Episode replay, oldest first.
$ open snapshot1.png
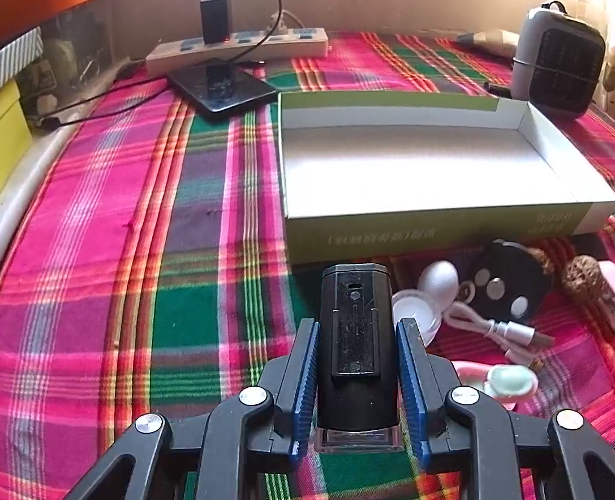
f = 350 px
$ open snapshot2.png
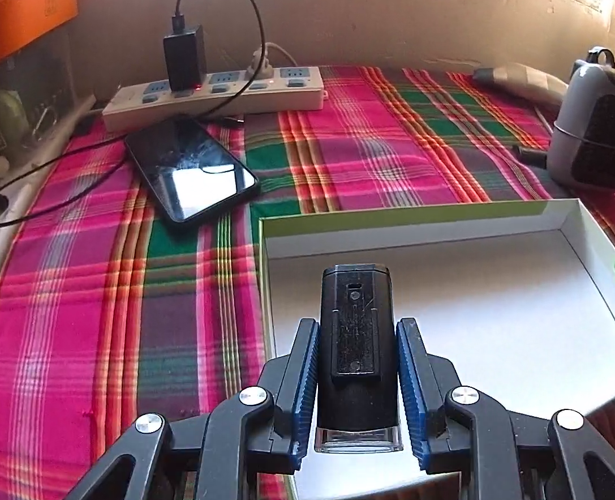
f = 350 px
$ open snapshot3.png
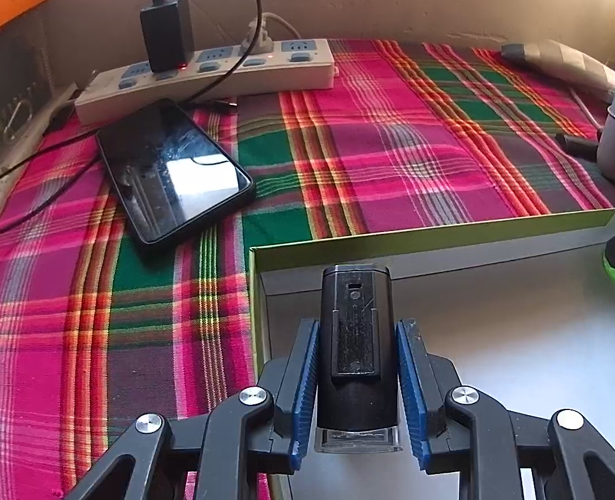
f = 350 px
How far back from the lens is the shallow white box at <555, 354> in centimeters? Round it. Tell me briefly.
Roughly 13 centimeters.
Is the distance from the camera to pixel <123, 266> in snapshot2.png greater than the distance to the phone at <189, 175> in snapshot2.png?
No.
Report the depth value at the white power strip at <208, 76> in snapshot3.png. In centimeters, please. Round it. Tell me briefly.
That's 27 centimeters.
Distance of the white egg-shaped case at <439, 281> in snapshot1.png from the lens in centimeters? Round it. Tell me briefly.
About 16 centimeters.
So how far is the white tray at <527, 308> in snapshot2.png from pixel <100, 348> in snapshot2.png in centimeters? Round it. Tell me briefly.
About 27 centimeters, straight-line.
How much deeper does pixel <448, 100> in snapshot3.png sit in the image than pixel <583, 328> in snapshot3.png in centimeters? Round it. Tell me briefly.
It's 14 centimeters deeper.
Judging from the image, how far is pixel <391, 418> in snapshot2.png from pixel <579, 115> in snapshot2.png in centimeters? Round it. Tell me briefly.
roughly 30 centimeters
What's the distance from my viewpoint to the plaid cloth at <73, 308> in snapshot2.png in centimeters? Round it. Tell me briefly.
The depth is 19 centimeters.
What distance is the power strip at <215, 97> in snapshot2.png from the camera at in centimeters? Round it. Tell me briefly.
Roughly 33 centimeters.
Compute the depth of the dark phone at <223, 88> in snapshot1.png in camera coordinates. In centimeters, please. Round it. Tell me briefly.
The camera is 33 centimeters from the dark phone at <223, 88> in snapshot1.png.
